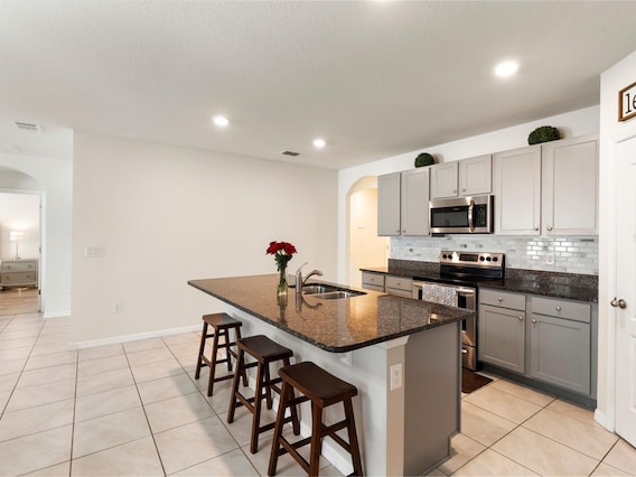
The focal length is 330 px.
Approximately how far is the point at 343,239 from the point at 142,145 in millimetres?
3456

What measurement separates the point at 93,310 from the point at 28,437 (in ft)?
6.50

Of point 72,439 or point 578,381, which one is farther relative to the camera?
point 578,381

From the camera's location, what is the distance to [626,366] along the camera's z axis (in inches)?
87.1

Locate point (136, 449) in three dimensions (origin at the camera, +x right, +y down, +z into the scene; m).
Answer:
(-1.16, 1.35, 2.12)

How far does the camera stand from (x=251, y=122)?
11.6 feet

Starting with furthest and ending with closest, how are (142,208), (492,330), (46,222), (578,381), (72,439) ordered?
(46,222), (142,208), (492,330), (578,381), (72,439)

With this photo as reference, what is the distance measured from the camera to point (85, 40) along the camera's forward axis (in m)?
2.05

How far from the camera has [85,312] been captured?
3951 millimetres

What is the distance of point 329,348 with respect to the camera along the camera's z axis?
1.40 m

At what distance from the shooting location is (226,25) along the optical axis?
1911mm

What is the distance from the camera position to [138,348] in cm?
394

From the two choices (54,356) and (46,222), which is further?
(46,222)

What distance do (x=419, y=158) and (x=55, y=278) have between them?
5949 mm

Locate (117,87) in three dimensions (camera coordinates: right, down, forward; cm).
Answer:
(-163, -122, 270)

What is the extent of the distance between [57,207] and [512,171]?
21.3 feet

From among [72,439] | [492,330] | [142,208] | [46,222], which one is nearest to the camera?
[72,439]

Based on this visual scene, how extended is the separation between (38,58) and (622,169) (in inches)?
158

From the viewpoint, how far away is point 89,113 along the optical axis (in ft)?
10.7

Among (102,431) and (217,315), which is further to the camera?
(217,315)

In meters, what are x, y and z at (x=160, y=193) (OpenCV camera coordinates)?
(-2.09, -0.60, 4.40)

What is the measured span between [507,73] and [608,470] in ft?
8.60

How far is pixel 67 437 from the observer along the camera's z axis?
2233mm
